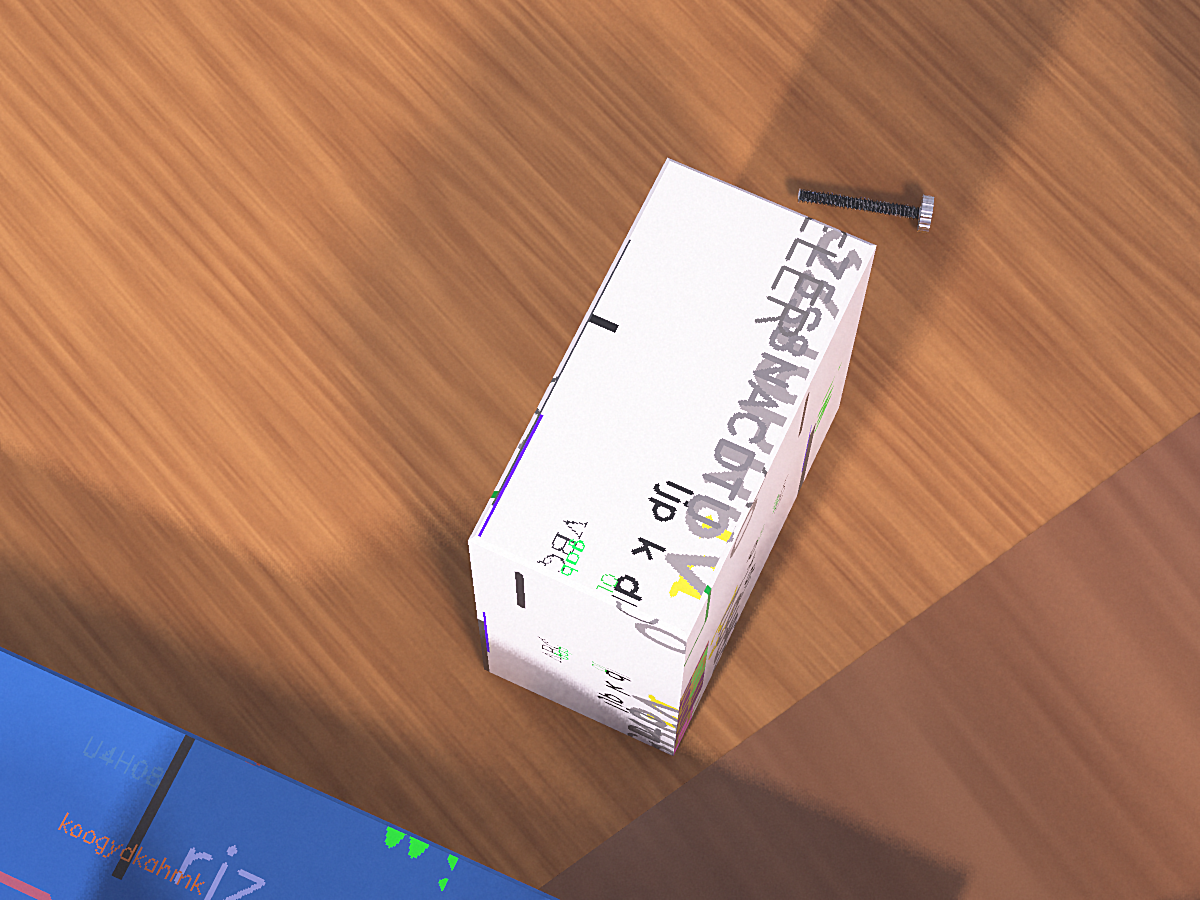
**Which is further into the scene, the bolt at x=873, y=206 or point x=634, y=545?
(A) the bolt at x=873, y=206 (B) point x=634, y=545**
A

**Tell me how far into the scene the box at x=667, y=454 sits, measured from the camera.
(A) 24.7 in (B) 37.1 in (C) 55.8 in (D) 16.5 in**
D

**So how far away from us is point x=1001, y=785 in this picture?
(A) 18.5 in (B) 10.6 in (C) 6.1 in (D) 3.5 in**
A

**How far away from the viewer does point x=807, y=805 sit?
(A) 59.4 in (B) 106.4 in (C) 33.1 in (D) 18.5 in**
D

**Need depth of point x=689, y=515 from the camera.
(A) 5.8 in (B) 9.7 in (C) 16.3 in**
C

